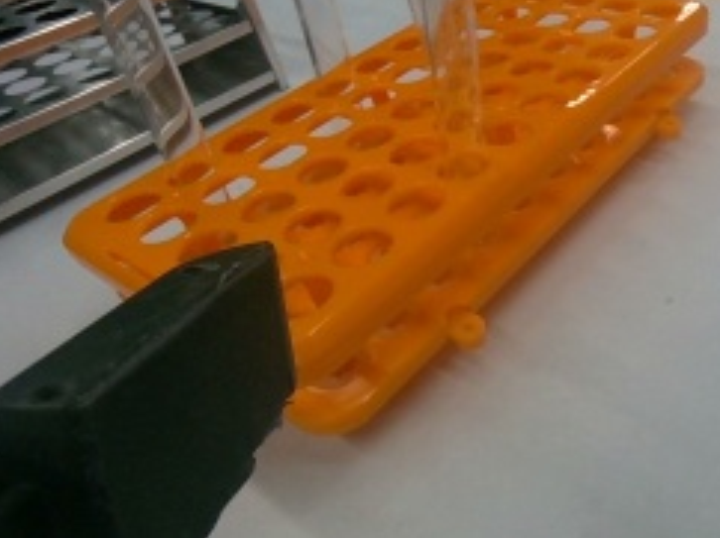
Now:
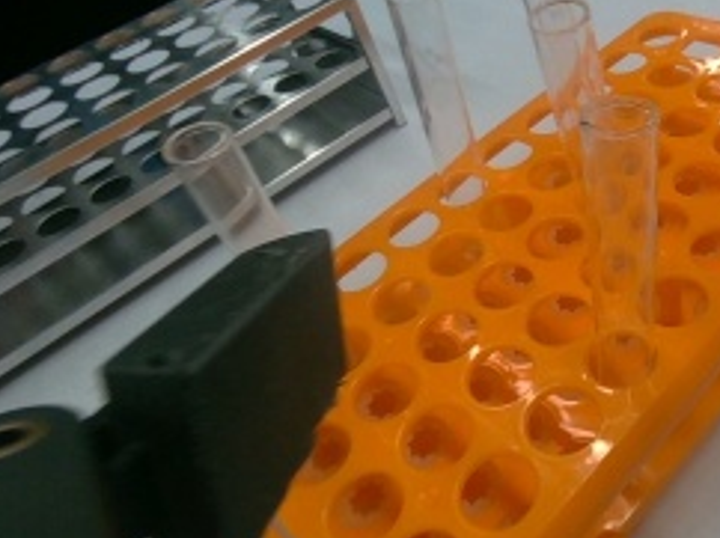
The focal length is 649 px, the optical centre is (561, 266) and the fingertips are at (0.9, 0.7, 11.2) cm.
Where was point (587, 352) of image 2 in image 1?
[437, 165]
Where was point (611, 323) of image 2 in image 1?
[455, 148]
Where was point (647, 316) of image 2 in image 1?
[484, 141]
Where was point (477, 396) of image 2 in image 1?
[348, 200]
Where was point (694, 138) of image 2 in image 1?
[528, 45]
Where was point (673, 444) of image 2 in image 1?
[512, 243]
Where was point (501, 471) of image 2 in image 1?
[367, 235]
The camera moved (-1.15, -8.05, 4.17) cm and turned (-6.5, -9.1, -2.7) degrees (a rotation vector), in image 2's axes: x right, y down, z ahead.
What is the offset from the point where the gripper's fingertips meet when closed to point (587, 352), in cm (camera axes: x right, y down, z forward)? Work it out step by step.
Match in image 1: (437, 165)
Lens distortion: small
With the camera's turn undone = (437, 165) rotated by (6.5, 9.1, 2.7) degrees = (547, 87)
Shift in y = 87 - 352 = -265 px
Pixels from centre = 87 - 266 = -179 px
Depth = (focal length · move down - pixels from centre · move ahead) / shift = (649 · (-8.05) - (-179) · 4.17) / (-265) = (-5224.45 - (-746.43)) / (-265) = -4478.02 / (-265) = 16.9 cm
Right of the camera = (x - centre x) · depth / focal length = (587 - 561) · 16.9 / 649 = 0.7 cm
Down from the camera = (y - centre y) · depth / focal length = (352 - 266) · 16.9 / 649 = 2.2 cm
Offset = (right, down, depth) - fingertips = (0.7, 2.2, 16.9) - (0.9, 0.7, 11.2) = (-0.2, 1.5, 5.7) cm
Would closing now pinch that exact spot? no
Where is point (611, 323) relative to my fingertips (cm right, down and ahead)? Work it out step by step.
Match in image 1: (455, 148)
Lens distortion: small
With the camera's turn undone = (455, 148) rotated by (6.5, 9.1, 2.7) degrees = (565, 69)
Shift in y = 69 - 323 = -254 px
Pixels from centre = 69 - 266 = -197 px
Depth = (focal length · move down - pixels from centre · move ahead) / shift = (649 · (-8.05) - (-197) · 4.17) / (-254) = (-5224.45 - (-821.49)) / (-254) = -4402.96 / (-254) = 17.3 cm
Right of the camera = (x - centre x) · depth / focal length = (611 - 561) · 17.3 / 649 = 1.3 cm
Down from the camera = (y - centre y) · depth / focal length = (323 - 266) · 17.3 / 649 = 1.5 cm
Offset = (right, down, depth) - fingertips = (1.3, 1.5, 17.3) - (0.9, 0.7, 11.2) = (0.4, 0.8, 6.1) cm
Would closing now pinch that exact spot? no
